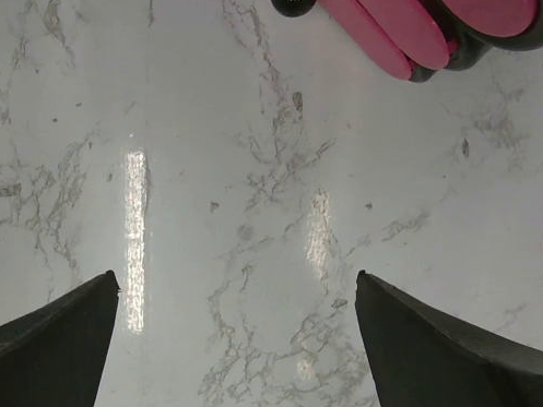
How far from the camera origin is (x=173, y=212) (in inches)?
13.08

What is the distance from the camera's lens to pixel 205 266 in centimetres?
34.0

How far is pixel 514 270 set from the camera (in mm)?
345

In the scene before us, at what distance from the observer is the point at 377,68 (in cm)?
31.7

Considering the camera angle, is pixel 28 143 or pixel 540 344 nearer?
pixel 28 143

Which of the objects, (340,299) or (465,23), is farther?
(340,299)

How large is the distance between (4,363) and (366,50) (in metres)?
0.284

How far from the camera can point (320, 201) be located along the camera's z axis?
33.3cm

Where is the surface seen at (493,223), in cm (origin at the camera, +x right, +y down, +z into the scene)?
(16.9, 1.5, 33.8)

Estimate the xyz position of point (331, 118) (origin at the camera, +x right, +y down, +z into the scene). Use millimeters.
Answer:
(44, -62, 322)

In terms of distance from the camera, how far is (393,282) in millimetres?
344

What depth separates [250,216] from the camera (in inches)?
13.14

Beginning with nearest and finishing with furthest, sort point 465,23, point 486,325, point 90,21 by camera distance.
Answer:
point 465,23 → point 90,21 → point 486,325

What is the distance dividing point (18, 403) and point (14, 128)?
29.9 centimetres

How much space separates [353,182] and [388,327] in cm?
21.9

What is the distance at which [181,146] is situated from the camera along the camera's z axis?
12.74 inches

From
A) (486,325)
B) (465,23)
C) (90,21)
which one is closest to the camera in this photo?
(465,23)

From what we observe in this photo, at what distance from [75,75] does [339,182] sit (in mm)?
214

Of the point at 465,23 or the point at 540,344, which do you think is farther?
the point at 540,344

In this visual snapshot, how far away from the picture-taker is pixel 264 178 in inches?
12.95

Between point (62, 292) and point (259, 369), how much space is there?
0.179 m

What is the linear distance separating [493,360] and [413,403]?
0.032 metres

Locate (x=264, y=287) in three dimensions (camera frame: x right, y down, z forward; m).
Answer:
(-0.005, 0.068, 0.344)
